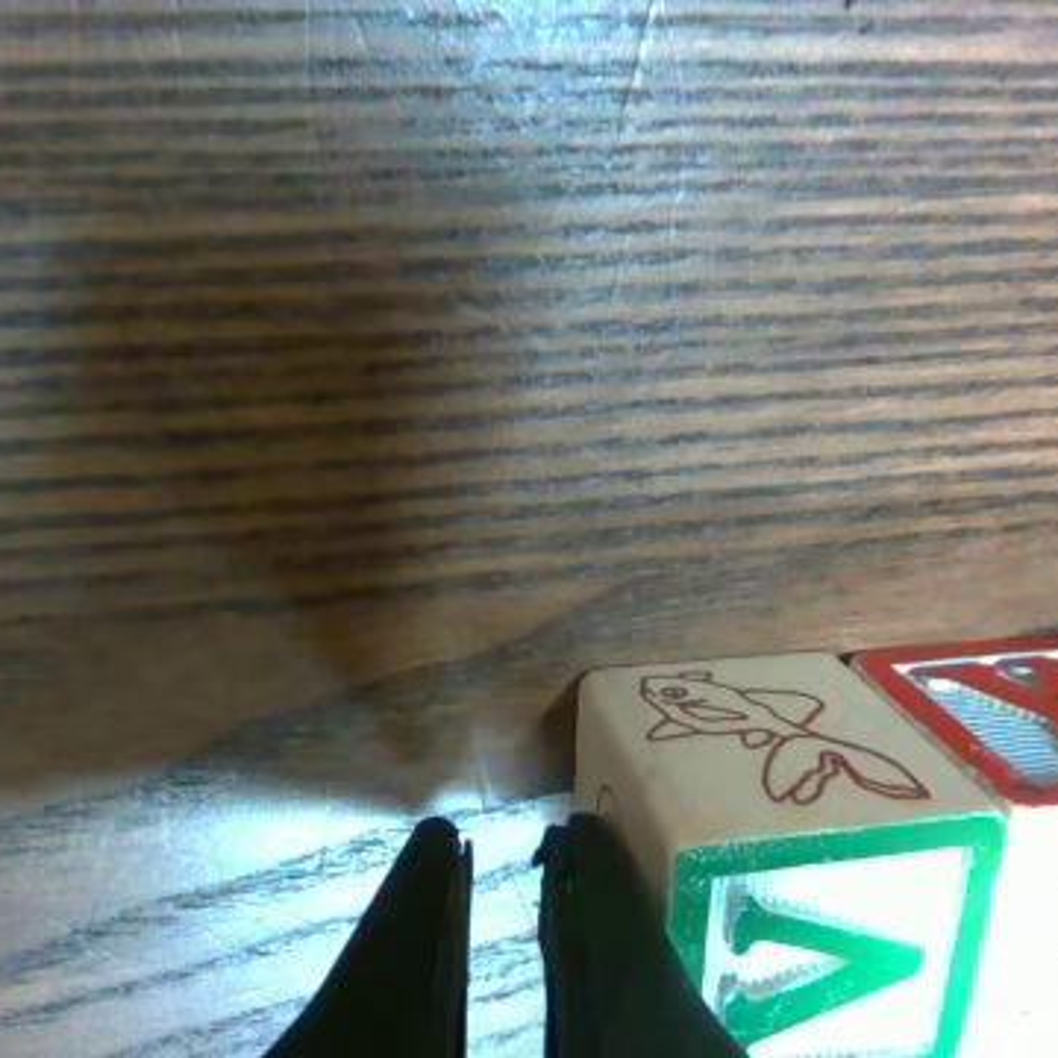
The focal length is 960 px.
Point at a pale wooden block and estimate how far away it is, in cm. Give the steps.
Location: (806, 824)
Opposite edges: (637, 857), (998, 851)
Size in the image = √((998 − 637)² + (857 − 851)²) = 361 px
Physical size ≈ 3.0 cm
Depth = focal length × physical size / size in the image = 960 × 3.0 / 361 = 8.0 cm
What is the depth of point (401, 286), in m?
0.085
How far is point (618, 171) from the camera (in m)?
0.085
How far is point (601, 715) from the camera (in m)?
0.095
